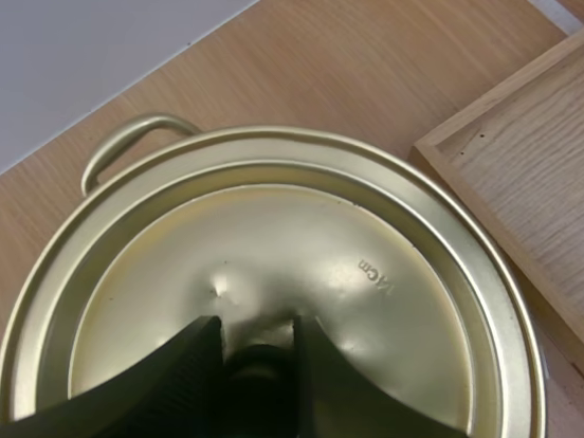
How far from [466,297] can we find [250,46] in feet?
0.686

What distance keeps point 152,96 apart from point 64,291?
165 millimetres

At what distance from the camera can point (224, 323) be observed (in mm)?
139

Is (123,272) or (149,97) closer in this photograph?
(123,272)

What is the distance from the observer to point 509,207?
0.209 meters

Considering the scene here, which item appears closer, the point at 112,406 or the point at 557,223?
the point at 112,406

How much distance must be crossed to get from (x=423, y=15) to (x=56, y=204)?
0.840ft

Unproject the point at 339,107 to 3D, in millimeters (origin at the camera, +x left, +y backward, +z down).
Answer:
(-28, -247, -67)

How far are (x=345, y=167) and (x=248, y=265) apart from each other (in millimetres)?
47

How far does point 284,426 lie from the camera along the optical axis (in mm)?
108

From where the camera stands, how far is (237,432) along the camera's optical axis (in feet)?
0.356

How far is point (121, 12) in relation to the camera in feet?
0.885

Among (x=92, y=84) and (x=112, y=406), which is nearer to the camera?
(x=112, y=406)

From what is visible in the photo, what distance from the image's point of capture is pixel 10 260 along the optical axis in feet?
0.819

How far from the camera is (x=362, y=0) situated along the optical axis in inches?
10.42

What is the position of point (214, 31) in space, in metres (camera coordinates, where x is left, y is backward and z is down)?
(0.051, -0.273, -0.123)

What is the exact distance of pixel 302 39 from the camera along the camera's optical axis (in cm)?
26.3
